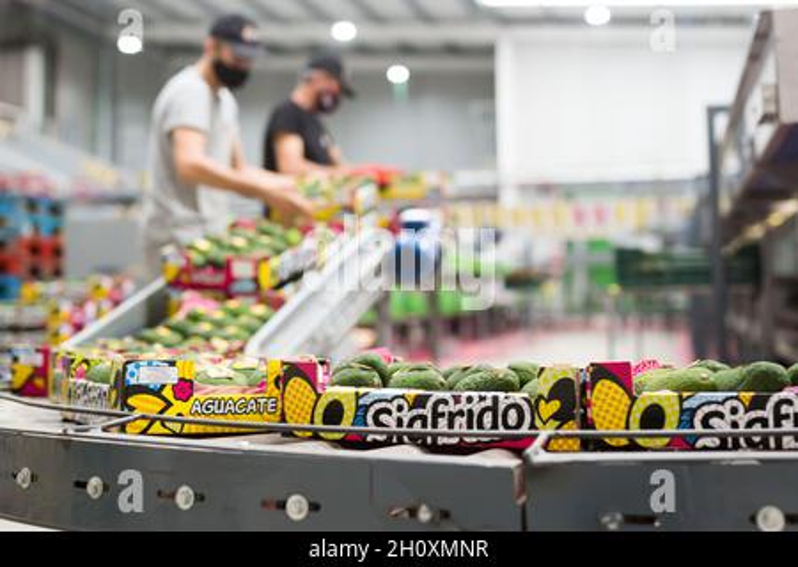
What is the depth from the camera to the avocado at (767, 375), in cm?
107.8
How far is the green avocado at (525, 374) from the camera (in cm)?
123.3
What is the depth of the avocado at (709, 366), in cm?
122.3
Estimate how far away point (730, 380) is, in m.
1.11
